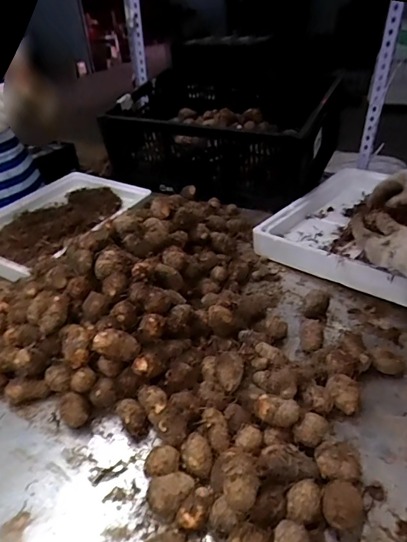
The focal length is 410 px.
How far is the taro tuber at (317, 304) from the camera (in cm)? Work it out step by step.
Edge pixels: (316, 289), (316, 319)
Actual span ~ 5.5 cm
Span in the image = 319 - 289 = 30 px
Depth = focal length * actual span / span in the image = 410 * 5.5 / 30 = 75.2 cm
